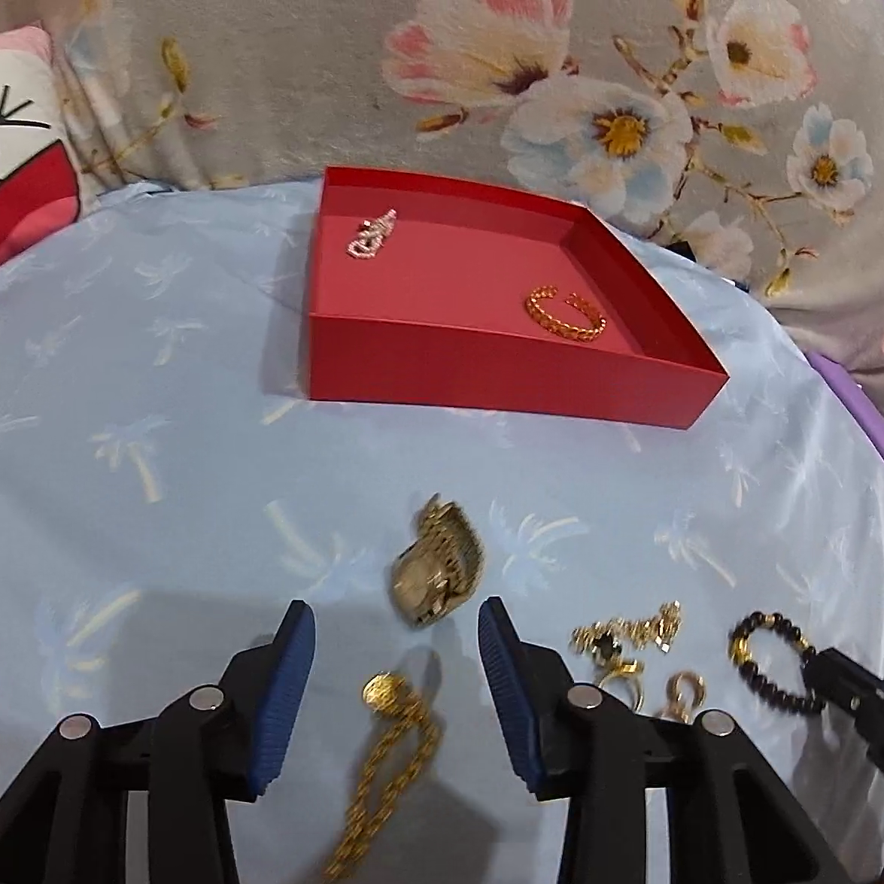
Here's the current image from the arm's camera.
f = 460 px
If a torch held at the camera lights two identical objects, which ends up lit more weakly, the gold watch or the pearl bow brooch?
the pearl bow brooch
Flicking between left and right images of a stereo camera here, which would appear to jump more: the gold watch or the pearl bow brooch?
the gold watch
